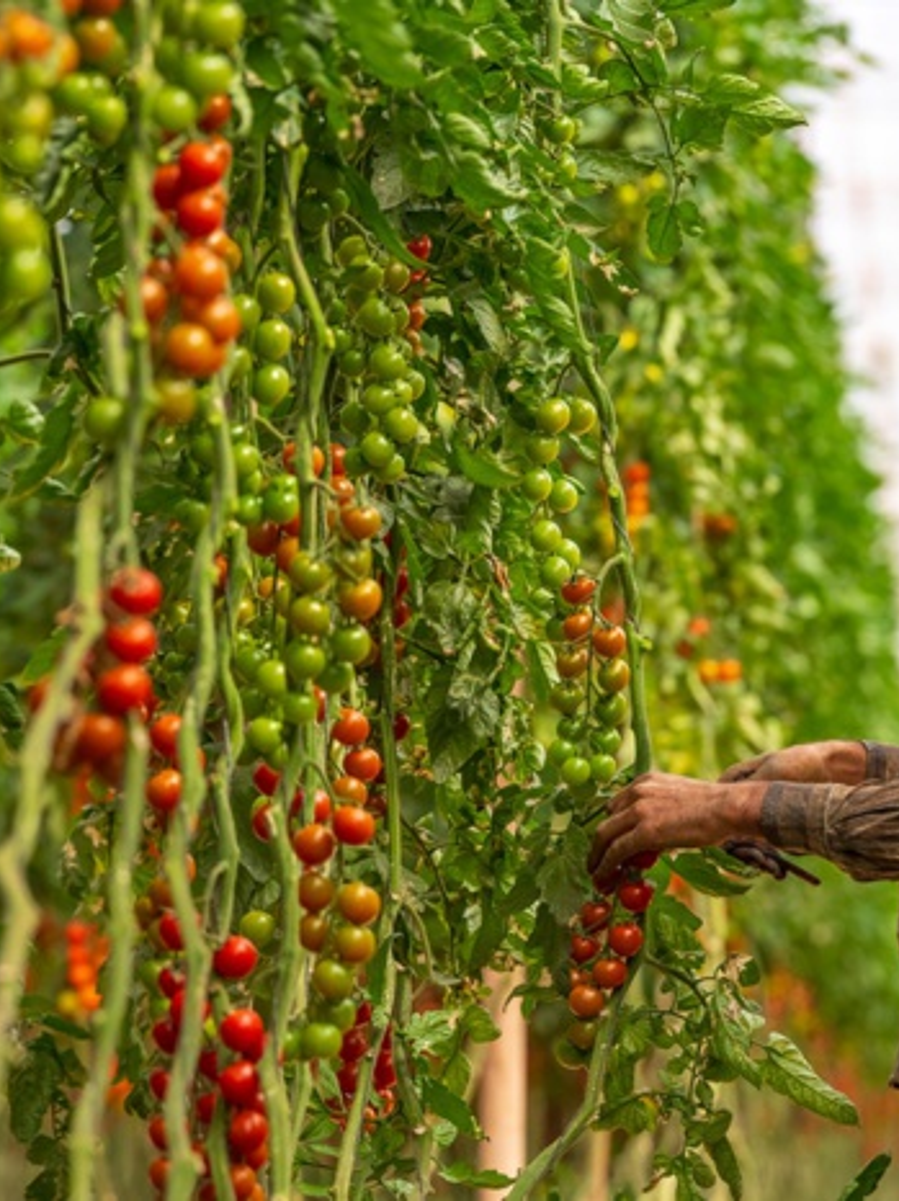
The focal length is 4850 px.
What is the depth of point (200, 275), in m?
3.59
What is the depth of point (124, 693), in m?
3.56
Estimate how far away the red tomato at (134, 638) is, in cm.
357.1
